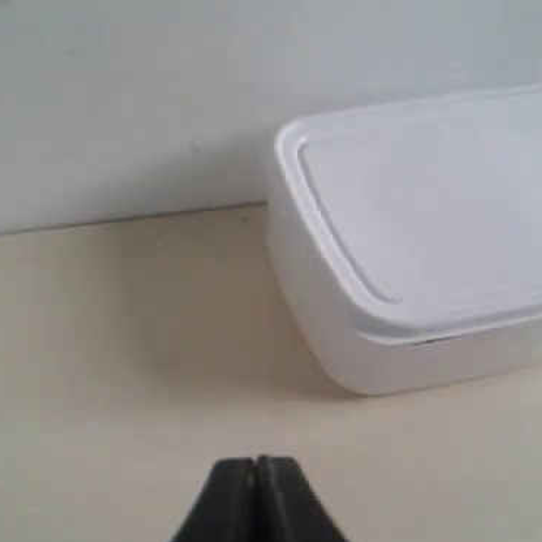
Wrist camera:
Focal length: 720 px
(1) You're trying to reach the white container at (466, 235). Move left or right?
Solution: right
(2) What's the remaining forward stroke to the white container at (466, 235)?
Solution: 8.1 inches
